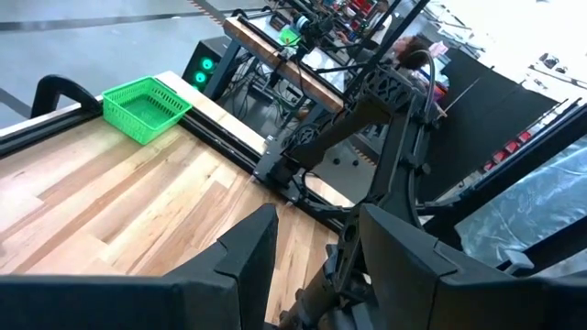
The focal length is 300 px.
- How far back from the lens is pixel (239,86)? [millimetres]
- Maybe 2639 millimetres.
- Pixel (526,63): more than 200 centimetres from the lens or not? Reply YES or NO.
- YES
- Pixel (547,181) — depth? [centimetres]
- Close to 219.5 centimetres.
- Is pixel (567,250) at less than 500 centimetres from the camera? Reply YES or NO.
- YES
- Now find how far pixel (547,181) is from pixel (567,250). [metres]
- Roughly 0.518 metres in a straight line.
